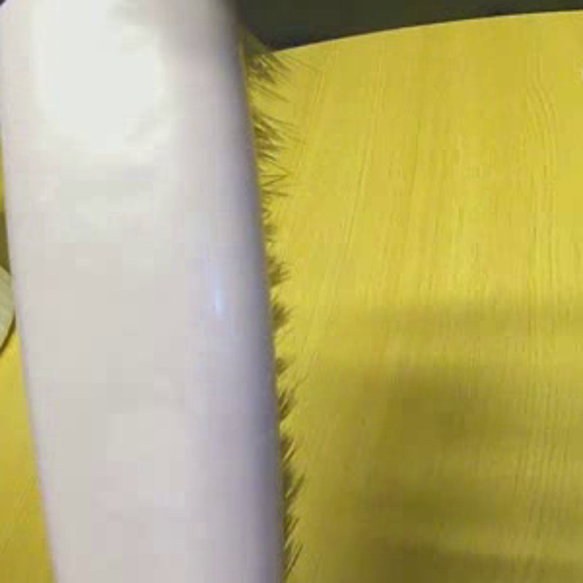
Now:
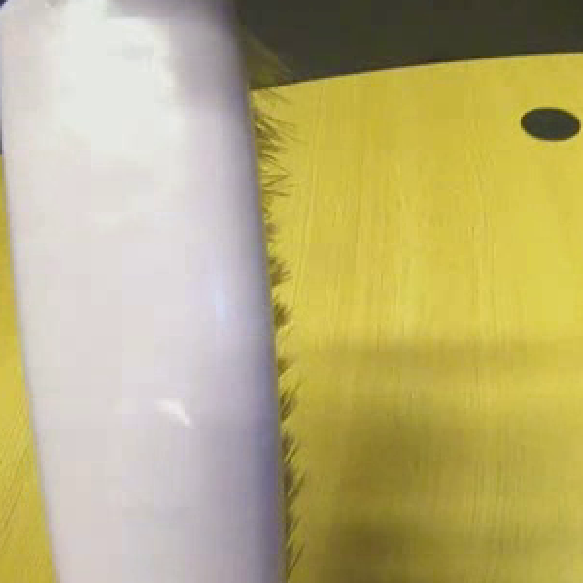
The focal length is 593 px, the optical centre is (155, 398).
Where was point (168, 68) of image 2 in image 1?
moved
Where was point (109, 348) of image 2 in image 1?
moved
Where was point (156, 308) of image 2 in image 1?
moved
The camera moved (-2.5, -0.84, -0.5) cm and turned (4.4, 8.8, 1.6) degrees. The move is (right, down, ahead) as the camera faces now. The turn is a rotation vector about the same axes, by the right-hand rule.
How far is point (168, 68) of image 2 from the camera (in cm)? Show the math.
Same point in image 1: it moved, so can't triangulate
Estimated depth ≈ 7.5 cm
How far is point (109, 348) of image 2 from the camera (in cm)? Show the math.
Same point in image 1: it moved, so can't triangulate
Estimated depth ≈ 8.4 cm
